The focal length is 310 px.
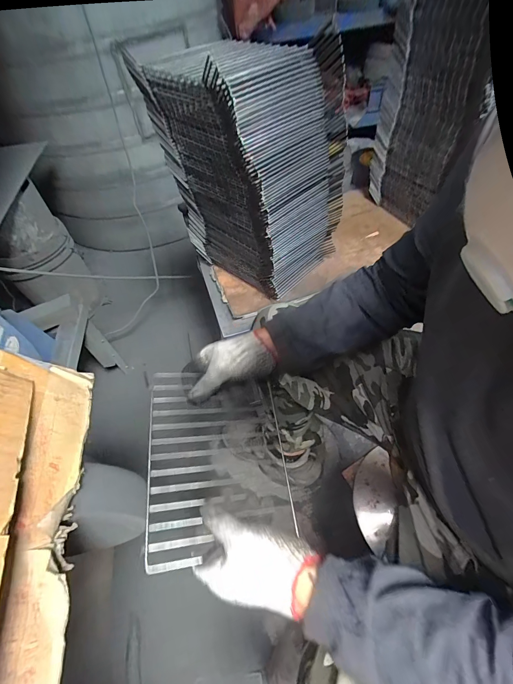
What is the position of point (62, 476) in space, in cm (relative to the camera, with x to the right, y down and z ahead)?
(-18.0, 12.5, 29.0)

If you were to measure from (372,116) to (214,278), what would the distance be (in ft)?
6.826

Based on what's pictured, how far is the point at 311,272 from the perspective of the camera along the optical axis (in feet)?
2.604

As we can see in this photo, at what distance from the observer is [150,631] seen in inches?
29.15

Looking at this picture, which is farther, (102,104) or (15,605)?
(102,104)

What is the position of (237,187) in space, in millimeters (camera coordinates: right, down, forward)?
(-33, -273, 553)

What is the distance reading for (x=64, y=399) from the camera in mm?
337

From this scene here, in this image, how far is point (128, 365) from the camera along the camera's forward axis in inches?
48.71

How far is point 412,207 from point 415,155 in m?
0.124

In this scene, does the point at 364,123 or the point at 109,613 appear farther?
the point at 364,123

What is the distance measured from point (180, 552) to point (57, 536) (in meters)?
0.156

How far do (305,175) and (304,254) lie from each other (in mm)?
180

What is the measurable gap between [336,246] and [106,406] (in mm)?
1008

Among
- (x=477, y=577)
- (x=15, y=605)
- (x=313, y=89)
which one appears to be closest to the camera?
(x=15, y=605)

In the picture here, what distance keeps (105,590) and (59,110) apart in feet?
5.182

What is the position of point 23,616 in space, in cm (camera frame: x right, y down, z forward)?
(-16.5, 19.4, 22.1)

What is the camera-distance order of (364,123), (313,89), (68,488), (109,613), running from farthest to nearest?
(364,123) → (109,613) → (313,89) → (68,488)

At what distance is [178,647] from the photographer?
28.67 inches

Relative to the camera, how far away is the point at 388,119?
0.827m

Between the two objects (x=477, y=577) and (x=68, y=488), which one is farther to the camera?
(x=477, y=577)

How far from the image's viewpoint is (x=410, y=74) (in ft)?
2.408

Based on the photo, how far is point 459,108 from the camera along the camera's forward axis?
0.655 meters

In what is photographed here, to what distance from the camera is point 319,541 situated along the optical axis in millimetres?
813
